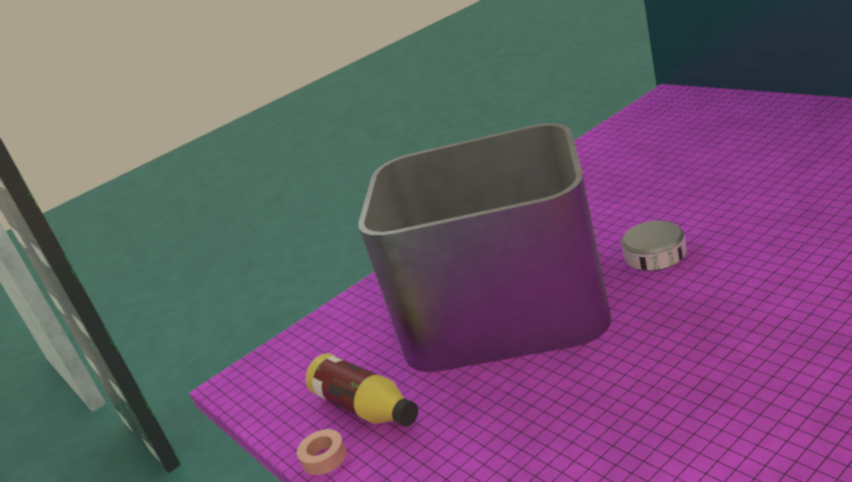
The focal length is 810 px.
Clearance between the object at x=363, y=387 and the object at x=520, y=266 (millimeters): 57
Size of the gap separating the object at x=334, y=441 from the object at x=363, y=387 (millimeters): 31
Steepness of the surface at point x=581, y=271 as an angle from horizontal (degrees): 90
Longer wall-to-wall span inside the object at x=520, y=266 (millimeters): 261
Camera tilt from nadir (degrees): 63
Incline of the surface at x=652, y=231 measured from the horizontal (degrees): 0
